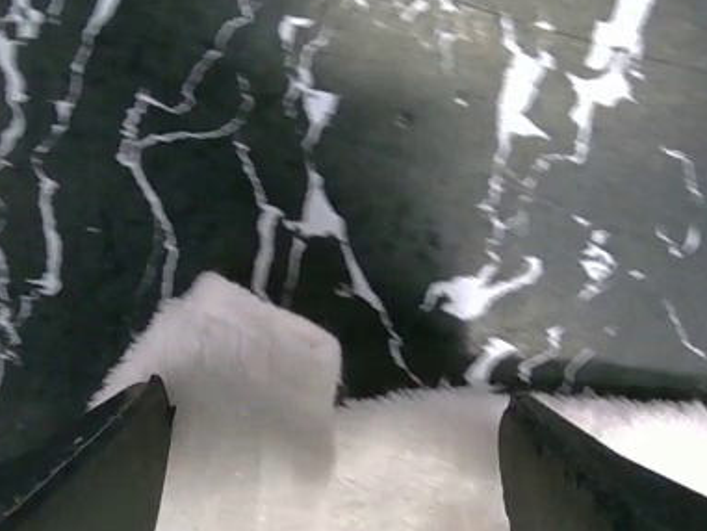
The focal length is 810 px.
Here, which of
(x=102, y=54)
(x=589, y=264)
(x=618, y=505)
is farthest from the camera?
(x=589, y=264)

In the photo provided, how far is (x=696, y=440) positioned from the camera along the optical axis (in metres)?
0.175

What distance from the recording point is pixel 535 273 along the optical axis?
0.159m

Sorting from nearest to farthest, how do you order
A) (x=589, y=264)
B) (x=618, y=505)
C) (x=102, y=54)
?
(x=618, y=505) → (x=102, y=54) → (x=589, y=264)

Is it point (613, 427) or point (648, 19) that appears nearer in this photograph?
point (648, 19)

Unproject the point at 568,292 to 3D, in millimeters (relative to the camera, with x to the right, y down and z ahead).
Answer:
(43, 6, 162)

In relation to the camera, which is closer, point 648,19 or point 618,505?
point 618,505

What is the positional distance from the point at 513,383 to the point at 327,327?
0.137 feet

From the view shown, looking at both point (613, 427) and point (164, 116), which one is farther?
point (613, 427)

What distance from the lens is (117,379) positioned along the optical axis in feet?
0.508

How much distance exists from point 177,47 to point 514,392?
9.5 cm

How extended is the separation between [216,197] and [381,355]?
0.046 m

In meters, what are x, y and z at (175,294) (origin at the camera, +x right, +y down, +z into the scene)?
(-0.034, 0.006, 0.151)

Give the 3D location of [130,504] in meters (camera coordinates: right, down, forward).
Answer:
(-0.035, 0.038, 0.125)

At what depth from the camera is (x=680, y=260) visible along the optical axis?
16.3cm

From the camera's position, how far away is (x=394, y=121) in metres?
0.145

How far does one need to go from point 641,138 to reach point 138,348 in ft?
0.339

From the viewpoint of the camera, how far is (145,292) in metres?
0.150

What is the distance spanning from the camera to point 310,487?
0.165m

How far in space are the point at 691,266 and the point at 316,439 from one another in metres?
0.084

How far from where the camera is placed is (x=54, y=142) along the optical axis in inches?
5.45

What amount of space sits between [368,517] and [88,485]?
3.06 inches

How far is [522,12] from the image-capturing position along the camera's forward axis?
142mm
